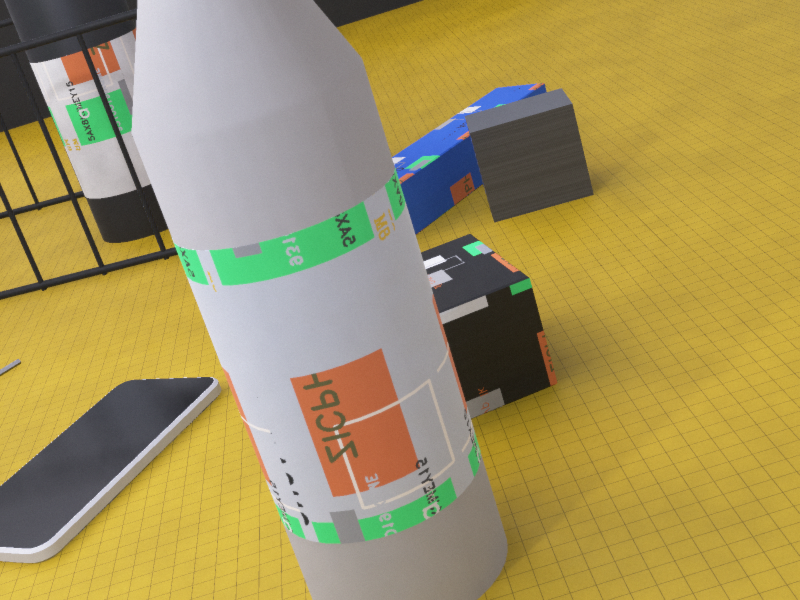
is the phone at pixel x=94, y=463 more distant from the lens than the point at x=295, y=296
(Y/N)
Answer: Y
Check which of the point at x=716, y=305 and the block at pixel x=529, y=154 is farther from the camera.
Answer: The block at pixel x=529, y=154
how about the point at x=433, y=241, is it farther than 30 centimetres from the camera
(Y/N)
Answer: Y
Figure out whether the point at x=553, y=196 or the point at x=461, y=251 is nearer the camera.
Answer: The point at x=461, y=251
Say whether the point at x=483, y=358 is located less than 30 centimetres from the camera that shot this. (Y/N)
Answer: N
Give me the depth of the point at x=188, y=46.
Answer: 33.3 centimetres
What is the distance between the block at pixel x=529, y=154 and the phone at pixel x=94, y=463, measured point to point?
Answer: 32.8 centimetres
